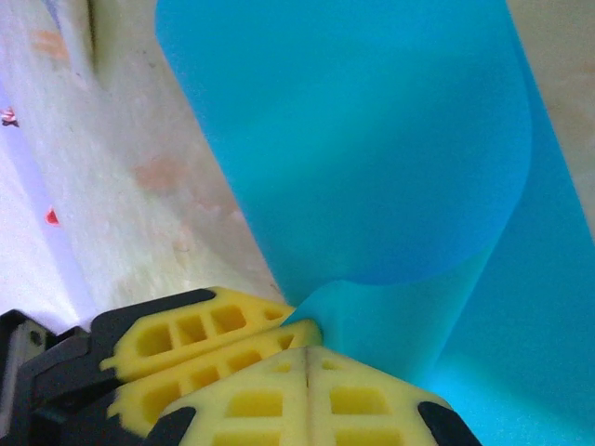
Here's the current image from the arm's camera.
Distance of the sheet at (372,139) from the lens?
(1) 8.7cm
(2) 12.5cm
(1)

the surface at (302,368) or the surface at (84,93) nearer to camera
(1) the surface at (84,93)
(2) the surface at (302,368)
(2)

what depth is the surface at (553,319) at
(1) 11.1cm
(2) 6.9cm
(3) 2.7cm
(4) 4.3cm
(2)

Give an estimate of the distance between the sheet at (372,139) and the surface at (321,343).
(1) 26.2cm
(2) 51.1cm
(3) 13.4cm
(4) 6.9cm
(4)

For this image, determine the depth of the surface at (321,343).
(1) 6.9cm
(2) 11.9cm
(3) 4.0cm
(2)

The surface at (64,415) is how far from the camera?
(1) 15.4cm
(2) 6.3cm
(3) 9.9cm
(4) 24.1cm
(3)

